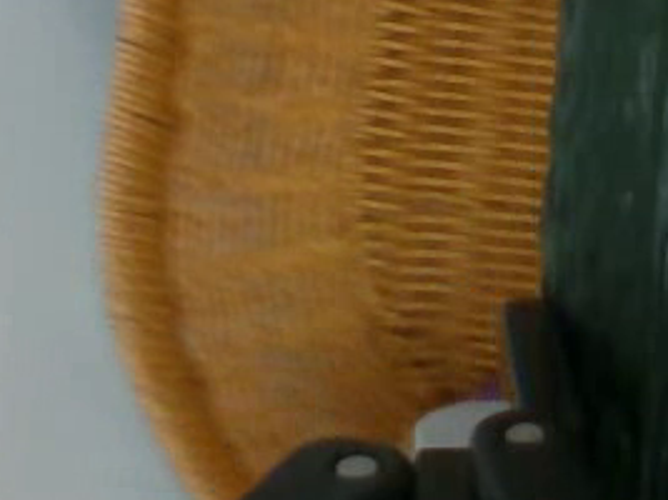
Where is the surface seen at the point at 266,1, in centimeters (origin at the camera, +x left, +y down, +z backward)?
(2.1, -7.7, -46.6)

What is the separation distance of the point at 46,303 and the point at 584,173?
18.55 inches

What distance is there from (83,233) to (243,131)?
0.198m

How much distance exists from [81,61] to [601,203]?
0.507m

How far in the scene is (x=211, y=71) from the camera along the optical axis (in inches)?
18.10

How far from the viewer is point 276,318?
47.0cm

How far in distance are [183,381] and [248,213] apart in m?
0.059

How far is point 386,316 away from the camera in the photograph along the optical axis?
475 millimetres

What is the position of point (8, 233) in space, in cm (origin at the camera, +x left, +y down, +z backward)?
(13.0, -0.7, -61.7)

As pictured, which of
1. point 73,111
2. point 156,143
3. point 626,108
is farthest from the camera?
point 73,111

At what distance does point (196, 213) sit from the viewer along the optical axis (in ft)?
1.513

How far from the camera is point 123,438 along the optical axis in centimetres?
64.9

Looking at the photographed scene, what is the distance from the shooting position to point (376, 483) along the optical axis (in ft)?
0.468

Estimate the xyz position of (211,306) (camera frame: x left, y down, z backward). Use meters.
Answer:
(0.037, 0.017, -0.461)

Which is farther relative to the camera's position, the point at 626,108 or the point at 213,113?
the point at 213,113

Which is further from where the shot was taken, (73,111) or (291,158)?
(73,111)

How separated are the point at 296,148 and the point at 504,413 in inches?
12.96

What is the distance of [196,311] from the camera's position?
1.502 ft

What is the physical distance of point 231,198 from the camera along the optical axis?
1.536 ft

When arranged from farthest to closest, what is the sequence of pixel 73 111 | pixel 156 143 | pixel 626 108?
pixel 73 111 → pixel 156 143 → pixel 626 108

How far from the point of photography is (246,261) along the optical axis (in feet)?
1.540

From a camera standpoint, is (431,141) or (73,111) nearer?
(431,141)

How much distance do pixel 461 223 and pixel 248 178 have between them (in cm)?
6.8
